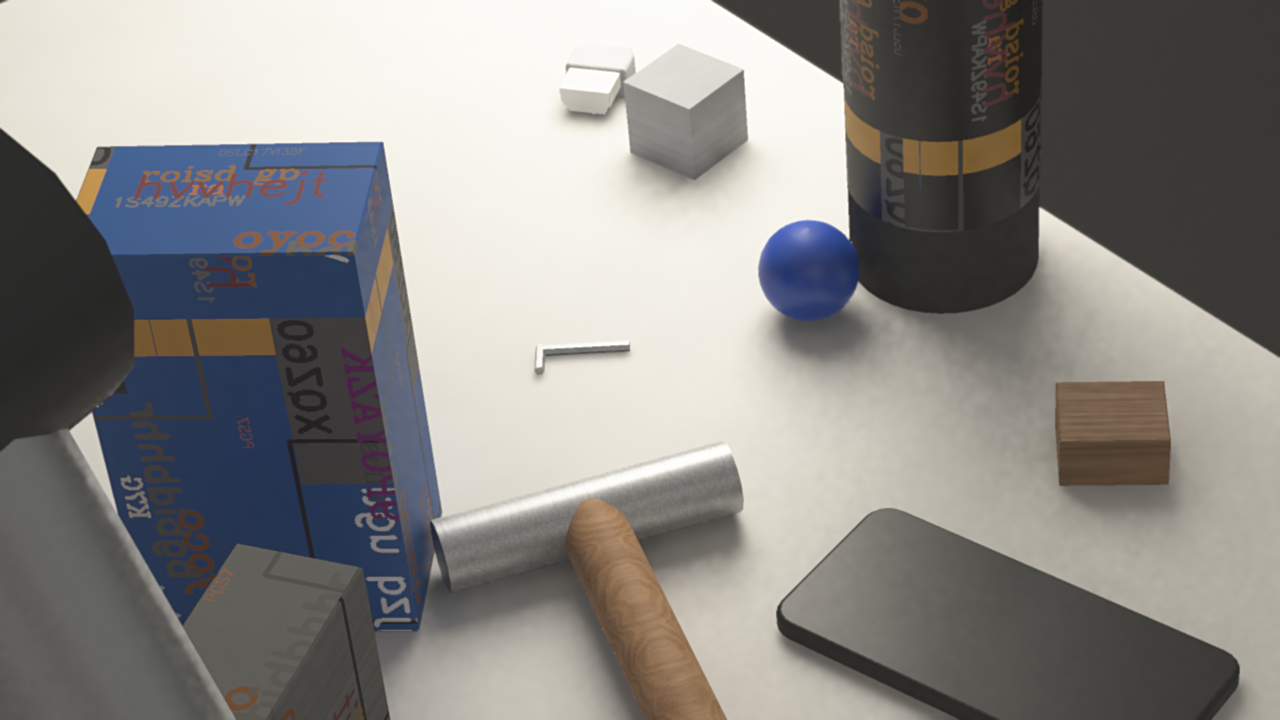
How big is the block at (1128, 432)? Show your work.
Real size ≈ 4.0 cm
Edges: (1056, 434), (1169, 432)
Apparent size = sqrt((1169 - 1056)^2 + (434 - 432)^2) = 113 px
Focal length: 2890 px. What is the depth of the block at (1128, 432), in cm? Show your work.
Distance = focal length * real size / apparent size = 2890 * 4.0 / 113 = 102.3 cm
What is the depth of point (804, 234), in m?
1.116
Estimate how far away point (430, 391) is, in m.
1.122
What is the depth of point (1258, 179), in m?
2.302
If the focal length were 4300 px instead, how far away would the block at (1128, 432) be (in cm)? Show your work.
Distance = focal length * real size / apparent size = 4300 * 4.0 / 113 = 152.2 cm
